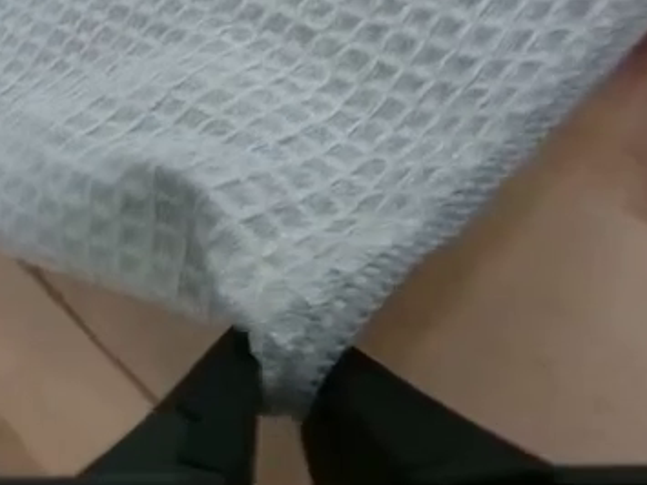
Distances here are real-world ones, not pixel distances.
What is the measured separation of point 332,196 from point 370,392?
0.158 ft

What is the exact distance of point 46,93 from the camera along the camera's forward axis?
14.6 centimetres

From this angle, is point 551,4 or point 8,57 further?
point 8,57

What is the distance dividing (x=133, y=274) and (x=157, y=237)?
0.42 inches

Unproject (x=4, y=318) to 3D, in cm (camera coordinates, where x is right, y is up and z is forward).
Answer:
(-8.4, -2.0, 14.5)

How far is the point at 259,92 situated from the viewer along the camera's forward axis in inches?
5.09

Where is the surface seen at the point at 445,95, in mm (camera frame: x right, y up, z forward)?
(23, 28, 121)

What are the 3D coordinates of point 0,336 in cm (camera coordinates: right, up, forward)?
(-8.4, -2.5, 14.5)

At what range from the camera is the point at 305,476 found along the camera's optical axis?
0.12 m

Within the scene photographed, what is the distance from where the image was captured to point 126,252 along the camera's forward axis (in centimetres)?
12.6

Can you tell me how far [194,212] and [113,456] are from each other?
6.6cm

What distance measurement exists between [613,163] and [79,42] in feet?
0.41

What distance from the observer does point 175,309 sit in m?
0.13

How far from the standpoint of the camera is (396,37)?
126mm

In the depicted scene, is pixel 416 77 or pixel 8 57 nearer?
pixel 416 77

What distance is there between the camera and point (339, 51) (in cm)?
12.8

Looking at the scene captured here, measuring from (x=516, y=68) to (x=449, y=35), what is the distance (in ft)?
0.05

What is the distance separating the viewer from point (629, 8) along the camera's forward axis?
0.11m

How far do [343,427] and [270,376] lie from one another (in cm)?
1.9

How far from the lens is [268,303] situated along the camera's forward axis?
100 millimetres
